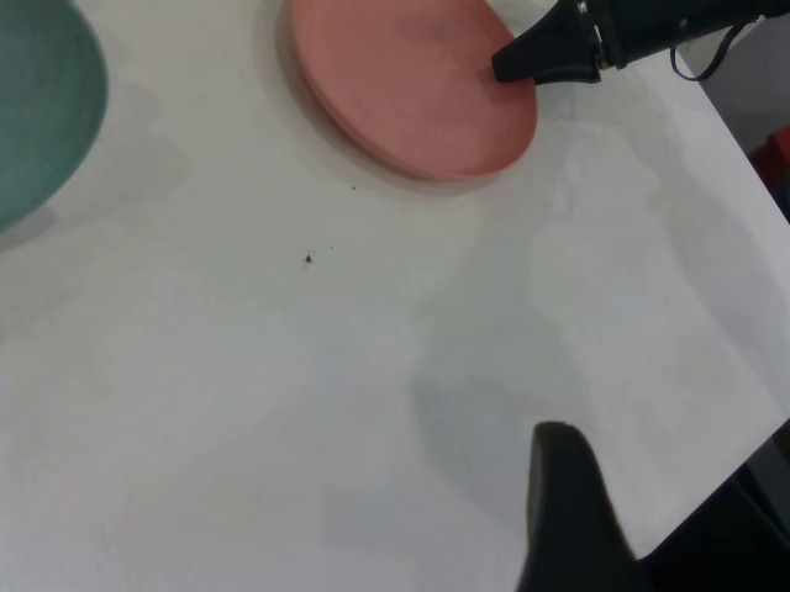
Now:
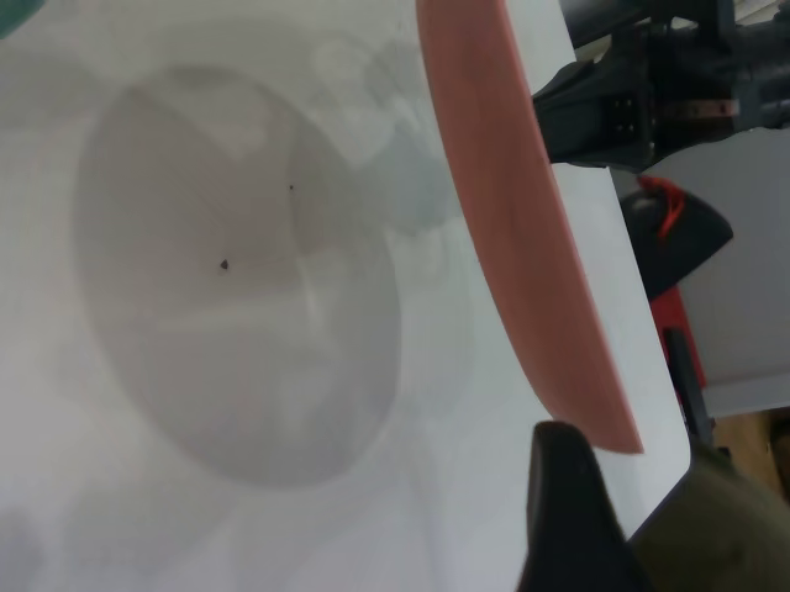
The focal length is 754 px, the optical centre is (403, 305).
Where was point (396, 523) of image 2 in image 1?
[464, 502]
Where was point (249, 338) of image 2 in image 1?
[315, 388]
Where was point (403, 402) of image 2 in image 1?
[450, 412]
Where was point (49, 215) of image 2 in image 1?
[166, 339]
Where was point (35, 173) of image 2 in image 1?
[152, 316]
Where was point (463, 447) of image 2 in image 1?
[514, 438]
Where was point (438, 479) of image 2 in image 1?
[496, 465]
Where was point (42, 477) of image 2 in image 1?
[192, 499]
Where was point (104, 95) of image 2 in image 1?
[185, 257]
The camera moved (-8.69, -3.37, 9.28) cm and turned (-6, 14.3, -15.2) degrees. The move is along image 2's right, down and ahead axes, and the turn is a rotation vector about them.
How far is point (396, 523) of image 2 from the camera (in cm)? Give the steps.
In image 1: (464, 502)
Lens distortion: small
Corrected for the turn = (464, 502) rotated by (6, -14.3, 15.2) degrees = (234, 407)
Parallax in x = 234 - 396 = -162 px
Pixels from centre = 234 - 403 = -169 px
Depth = (focal length · move right - pixels from centre · move ahead) / parallax = (754 · (-8.69) - (-169) · 9.28) / (-162) = (-6552.26 - (-1568.32)) / (-162) = -4983.94 / (-162) = 30.8 cm
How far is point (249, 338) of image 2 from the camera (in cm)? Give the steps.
In image 1: (315, 388)
Lens distortion: small
Corrected for the turn = (315, 388) rotated by (6, -14.3, 15.2) degrees = (108, 259)
Parallax in x = 108 - 249 = -141 px
Pixels from centre = 108 - 403 = -295 px
Depth = (focal length · move right - pixels from centre · move ahead) / parallax = (754 · (-8.69) - (-295) · 9.28) / (-141) = (-6552.26 - (-2737.6)) / (-141) = -3814.66 / (-141) = 27.1 cm
